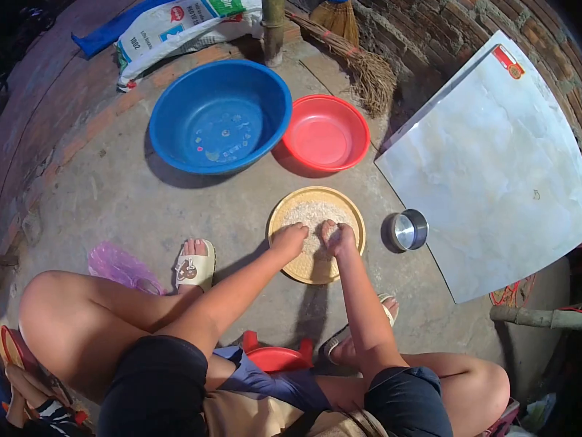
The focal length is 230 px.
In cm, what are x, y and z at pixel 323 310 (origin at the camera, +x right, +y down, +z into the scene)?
(9.2, 25.8, 59.0)

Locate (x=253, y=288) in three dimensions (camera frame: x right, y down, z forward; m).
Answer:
(-0.069, 0.131, 0.403)

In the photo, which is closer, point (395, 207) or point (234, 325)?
point (234, 325)

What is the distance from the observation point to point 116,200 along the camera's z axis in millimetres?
589

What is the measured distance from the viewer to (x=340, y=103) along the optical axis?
61.7 cm

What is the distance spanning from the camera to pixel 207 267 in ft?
1.77

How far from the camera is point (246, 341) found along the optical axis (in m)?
0.52

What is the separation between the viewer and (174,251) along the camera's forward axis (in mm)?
594

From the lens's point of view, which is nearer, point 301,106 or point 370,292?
point 370,292

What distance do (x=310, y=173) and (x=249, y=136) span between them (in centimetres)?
22.7

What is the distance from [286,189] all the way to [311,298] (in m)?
0.32

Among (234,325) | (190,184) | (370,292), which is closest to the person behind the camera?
(370,292)

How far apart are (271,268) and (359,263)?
0.628ft

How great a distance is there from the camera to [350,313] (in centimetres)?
40.9

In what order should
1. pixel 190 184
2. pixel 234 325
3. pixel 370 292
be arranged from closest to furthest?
pixel 370 292 → pixel 234 325 → pixel 190 184

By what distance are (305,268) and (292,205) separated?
0.18 meters

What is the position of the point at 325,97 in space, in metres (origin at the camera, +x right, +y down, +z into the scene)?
(0.110, -0.367, 0.609)

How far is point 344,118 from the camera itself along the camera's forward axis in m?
0.64

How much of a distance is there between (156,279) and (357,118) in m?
0.77

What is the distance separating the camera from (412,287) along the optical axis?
615 mm

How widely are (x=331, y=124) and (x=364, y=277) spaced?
1.523 feet

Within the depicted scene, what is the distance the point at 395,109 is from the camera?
707mm
